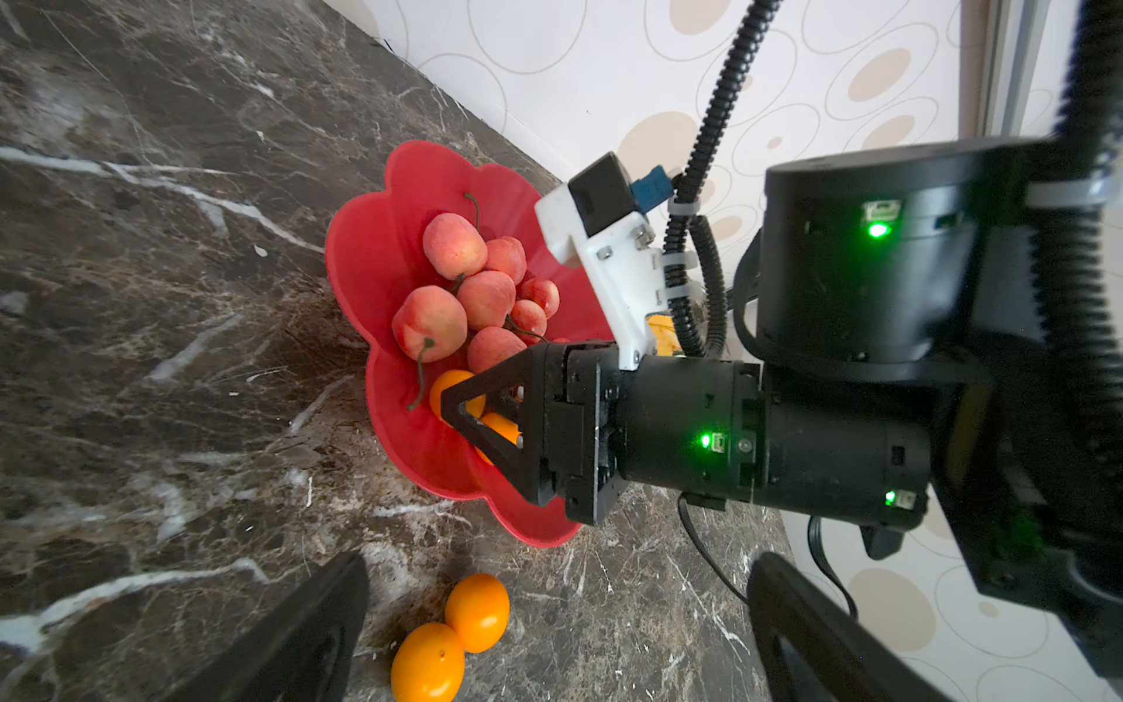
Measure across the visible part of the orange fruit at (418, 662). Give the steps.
True size ≈ 3.1 cm
Edge pixels: (393, 662), (464, 662)
Size in the image = 464 - 393 = 71 px
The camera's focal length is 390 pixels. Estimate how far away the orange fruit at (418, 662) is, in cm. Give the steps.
Depth = focal length · true size / size in the image = 390 · 3.1 / 71 = 17.0 cm
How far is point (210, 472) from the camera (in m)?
0.164
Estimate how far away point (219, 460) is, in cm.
16.7
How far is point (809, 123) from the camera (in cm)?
49.6
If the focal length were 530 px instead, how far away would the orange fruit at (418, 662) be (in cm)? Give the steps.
Depth = focal length · true size / size in the image = 530 · 3.1 / 71 = 23.1 cm
